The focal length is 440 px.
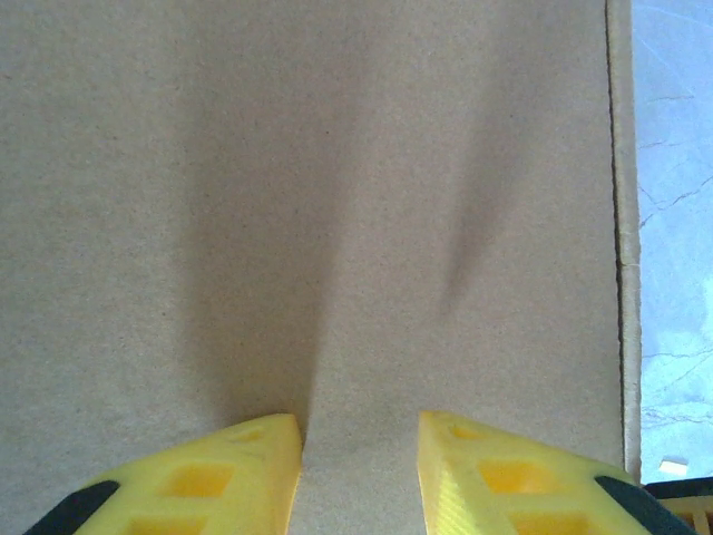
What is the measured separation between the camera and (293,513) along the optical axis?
0.097 metres

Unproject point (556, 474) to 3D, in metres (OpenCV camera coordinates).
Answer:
(0.031, 0.031, 0.065)

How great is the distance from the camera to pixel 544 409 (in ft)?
0.354

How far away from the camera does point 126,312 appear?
86 millimetres

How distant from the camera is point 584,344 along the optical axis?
108 mm

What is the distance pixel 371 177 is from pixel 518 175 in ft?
0.113

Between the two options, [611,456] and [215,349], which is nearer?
[215,349]

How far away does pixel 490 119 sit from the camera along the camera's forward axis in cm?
10.0

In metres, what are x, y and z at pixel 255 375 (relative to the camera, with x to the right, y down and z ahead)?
(-0.019, 0.021, 0.087)

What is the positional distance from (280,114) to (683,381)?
0.733ft

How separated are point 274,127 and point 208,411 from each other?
0.059 metres

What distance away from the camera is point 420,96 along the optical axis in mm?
96

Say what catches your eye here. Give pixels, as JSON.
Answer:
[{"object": "flat cardboard panel", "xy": [333, 201]}]

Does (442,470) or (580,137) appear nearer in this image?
(442,470)

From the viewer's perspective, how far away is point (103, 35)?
0.085 metres

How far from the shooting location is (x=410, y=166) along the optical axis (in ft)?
0.317

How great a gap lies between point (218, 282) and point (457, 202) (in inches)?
2.13

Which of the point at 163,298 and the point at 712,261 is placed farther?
the point at 712,261
